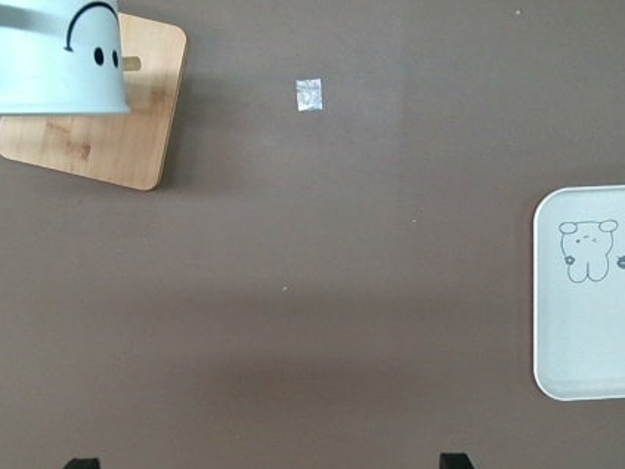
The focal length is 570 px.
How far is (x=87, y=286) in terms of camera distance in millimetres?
578

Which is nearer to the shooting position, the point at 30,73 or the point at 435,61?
the point at 30,73

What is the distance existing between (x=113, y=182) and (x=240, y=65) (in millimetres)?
168

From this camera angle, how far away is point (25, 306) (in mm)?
580

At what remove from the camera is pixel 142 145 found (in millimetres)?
556

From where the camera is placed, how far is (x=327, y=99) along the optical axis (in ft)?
1.84

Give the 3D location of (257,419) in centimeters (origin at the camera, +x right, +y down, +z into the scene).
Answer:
(-5.7, 19.3, 59.3)

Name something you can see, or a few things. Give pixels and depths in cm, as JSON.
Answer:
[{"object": "small scrap", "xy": [309, 95], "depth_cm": 56.1}]

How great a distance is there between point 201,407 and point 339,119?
12.85 inches

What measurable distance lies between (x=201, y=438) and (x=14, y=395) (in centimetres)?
20.1

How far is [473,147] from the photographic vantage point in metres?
0.57

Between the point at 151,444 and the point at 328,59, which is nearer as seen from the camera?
the point at 328,59

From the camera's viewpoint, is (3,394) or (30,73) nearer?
(30,73)

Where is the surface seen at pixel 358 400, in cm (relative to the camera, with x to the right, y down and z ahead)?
(4.8, 17.3, 59.2)

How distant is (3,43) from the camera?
0.26m

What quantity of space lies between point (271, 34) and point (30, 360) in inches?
16.15

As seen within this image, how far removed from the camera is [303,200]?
0.57 metres

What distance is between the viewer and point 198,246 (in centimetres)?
57.5
